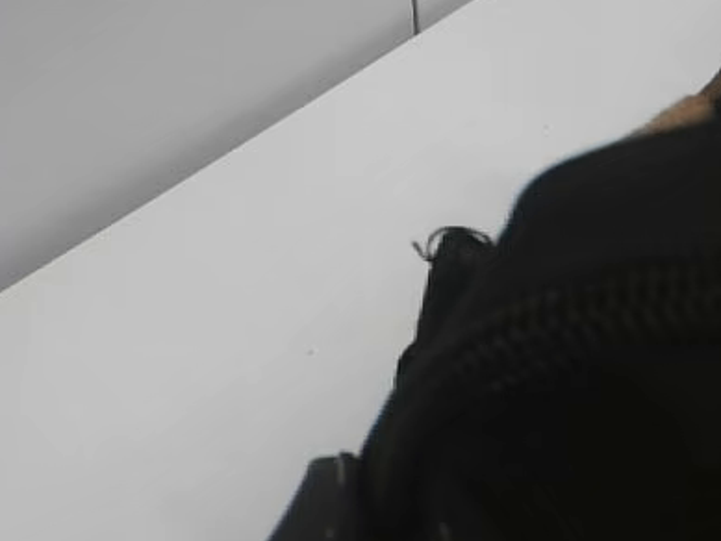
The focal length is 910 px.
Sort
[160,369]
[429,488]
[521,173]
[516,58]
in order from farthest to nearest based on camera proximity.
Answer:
1. [516,58]
2. [521,173]
3. [160,369]
4. [429,488]

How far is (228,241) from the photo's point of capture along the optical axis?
16.12 inches

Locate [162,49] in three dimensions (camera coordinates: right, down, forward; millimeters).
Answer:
(-92, -102, 424)

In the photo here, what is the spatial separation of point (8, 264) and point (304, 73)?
0.18 m

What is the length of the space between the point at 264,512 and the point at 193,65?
232 mm

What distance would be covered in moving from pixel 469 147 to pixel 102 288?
0.18m

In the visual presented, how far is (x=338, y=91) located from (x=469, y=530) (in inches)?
16.37

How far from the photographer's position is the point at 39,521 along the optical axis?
1.024 feet

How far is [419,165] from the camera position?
0.43 metres

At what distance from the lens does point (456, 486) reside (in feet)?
0.35

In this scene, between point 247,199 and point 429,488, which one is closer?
point 429,488

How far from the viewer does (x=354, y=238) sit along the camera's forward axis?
1.314 ft

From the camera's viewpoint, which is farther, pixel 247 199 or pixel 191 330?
pixel 247 199

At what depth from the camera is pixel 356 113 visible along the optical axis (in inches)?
18.63

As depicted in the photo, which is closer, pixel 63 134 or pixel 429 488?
pixel 429 488

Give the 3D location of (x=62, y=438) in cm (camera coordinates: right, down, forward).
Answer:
(-11.0, 6.2, 33.8)

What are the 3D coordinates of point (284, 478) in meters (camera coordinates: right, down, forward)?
(-0.026, 0.071, 0.311)

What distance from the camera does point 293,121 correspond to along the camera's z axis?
476 millimetres

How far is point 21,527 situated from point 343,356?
0.418 ft

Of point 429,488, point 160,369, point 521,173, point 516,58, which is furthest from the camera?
point 516,58

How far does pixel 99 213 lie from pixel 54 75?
72 mm

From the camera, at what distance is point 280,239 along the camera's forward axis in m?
0.41

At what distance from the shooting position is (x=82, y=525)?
308mm
